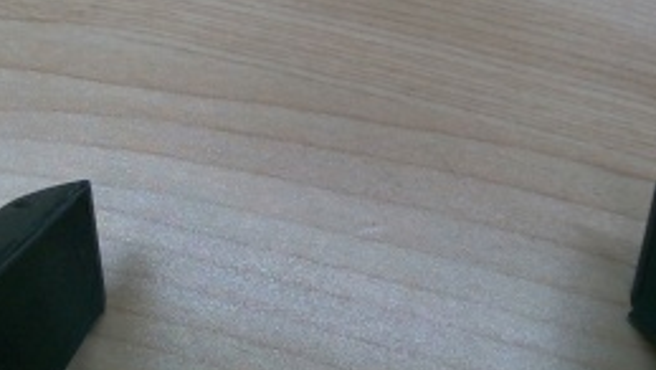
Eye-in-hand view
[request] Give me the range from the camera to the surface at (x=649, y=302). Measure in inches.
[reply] Approximately 3.4 in.
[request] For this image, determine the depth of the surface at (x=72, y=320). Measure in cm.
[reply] 7.5 cm.
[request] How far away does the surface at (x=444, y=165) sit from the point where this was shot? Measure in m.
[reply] That's 0.109 m.
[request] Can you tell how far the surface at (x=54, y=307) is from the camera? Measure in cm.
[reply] Close to 7.2 cm.
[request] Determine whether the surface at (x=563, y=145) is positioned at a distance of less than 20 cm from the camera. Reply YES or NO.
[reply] YES.
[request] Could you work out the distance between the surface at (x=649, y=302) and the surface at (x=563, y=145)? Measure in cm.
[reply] Straight line: 3.7 cm.
